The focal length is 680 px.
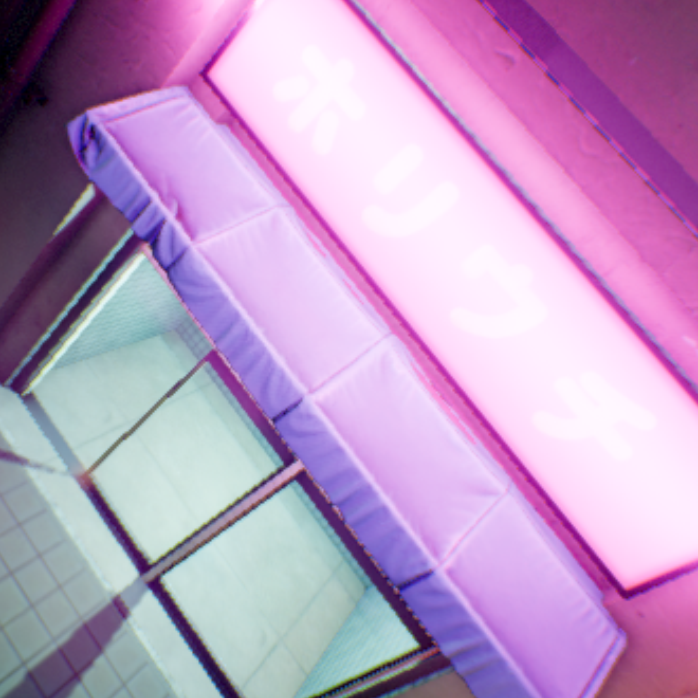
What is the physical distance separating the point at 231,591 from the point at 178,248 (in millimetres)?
4526

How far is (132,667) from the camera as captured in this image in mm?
6097

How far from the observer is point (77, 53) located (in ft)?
16.9

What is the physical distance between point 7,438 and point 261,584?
3.34 metres

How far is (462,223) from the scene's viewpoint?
4447mm

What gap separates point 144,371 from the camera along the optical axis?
28.1 feet

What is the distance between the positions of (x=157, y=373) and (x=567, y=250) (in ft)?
19.5

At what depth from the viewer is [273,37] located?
4.61 metres

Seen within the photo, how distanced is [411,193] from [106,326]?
437 cm

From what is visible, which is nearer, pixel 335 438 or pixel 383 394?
pixel 335 438

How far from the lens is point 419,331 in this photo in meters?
4.72

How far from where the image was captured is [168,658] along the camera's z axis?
6432 mm

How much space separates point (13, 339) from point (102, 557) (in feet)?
7.81

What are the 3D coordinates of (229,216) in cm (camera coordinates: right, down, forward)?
(-88, -97, 482)

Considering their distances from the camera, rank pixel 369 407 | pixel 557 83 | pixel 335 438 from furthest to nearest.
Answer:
pixel 369 407
pixel 335 438
pixel 557 83

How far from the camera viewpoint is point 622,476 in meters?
4.45

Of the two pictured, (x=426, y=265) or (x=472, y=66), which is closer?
(x=472, y=66)

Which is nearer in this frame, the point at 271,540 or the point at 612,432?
the point at 612,432

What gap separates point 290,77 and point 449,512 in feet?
10.3

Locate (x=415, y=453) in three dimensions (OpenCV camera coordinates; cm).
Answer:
(43, 72, 479)

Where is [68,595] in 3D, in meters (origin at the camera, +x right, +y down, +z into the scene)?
(-2.60, 2.27, 6.02)

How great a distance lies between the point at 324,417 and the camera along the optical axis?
14.5 feet

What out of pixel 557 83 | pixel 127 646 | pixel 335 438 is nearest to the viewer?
pixel 557 83
